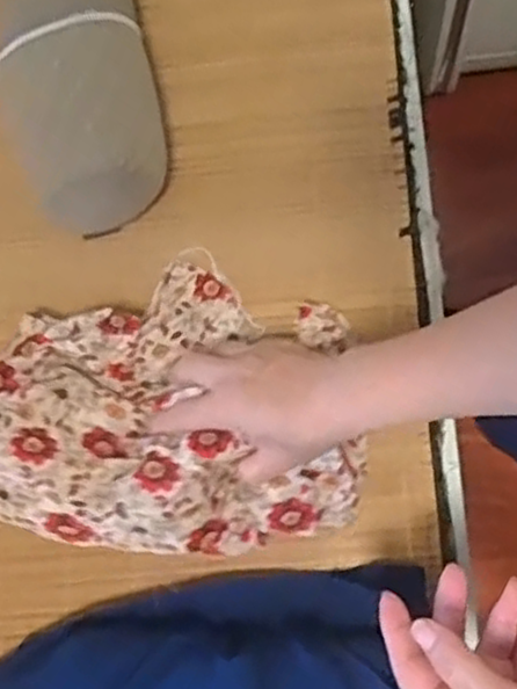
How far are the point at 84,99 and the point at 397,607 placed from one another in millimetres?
424

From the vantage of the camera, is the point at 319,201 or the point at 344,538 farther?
the point at 319,201

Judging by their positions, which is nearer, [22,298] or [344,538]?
[344,538]

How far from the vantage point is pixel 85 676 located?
517 mm

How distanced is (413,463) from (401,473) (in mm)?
11

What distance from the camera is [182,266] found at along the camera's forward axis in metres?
0.657

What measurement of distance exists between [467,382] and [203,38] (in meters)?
0.398

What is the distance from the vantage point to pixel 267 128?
0.681 m

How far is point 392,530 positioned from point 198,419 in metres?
0.161

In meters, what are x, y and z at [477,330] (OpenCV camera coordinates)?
(0.121, -0.007, 0.456)

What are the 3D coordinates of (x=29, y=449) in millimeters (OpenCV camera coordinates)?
(-148, 70, 547)

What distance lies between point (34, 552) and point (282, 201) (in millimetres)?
327

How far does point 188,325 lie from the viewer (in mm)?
631

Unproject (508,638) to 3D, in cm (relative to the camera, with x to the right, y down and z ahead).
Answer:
(13.6, 16.1, 43.6)

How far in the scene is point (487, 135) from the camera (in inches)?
44.40

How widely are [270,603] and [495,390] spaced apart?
0.212 m

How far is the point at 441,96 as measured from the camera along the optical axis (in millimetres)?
1099

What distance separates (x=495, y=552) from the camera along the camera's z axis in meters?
0.946

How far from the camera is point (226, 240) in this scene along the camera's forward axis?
663mm

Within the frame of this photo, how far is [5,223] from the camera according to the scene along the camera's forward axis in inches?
26.94
